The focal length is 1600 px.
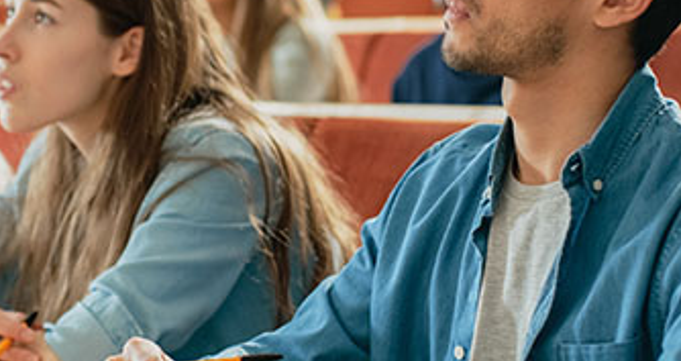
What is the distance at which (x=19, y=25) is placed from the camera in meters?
1.97

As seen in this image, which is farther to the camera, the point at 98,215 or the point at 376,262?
the point at 98,215

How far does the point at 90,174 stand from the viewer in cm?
199

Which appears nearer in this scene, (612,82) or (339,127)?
(612,82)

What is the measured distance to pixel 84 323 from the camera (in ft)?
5.74

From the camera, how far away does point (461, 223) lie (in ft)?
4.91

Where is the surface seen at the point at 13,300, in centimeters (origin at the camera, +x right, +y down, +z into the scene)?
(-43, 16, 209)

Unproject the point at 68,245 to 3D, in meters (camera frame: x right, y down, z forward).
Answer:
(-0.34, 0.08, 1.99)

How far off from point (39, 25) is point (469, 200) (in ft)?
2.35

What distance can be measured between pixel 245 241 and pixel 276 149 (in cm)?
14

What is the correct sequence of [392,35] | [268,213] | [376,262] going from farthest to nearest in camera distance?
1. [392,35]
2. [268,213]
3. [376,262]

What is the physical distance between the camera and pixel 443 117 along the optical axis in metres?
2.04

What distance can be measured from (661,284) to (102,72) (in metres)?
0.92

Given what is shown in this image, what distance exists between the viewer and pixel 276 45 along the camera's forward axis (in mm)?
3458

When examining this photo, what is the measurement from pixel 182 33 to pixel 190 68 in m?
0.05

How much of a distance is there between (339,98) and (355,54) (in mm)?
301

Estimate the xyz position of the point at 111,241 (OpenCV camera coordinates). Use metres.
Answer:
(-0.28, 0.07, 1.94)

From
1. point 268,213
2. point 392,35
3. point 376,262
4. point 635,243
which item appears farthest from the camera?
point 392,35

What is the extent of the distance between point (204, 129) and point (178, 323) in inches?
10.4

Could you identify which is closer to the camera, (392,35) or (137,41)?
(137,41)

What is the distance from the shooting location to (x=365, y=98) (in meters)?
3.59

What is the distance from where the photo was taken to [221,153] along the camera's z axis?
74.4 inches

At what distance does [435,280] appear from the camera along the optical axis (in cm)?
149
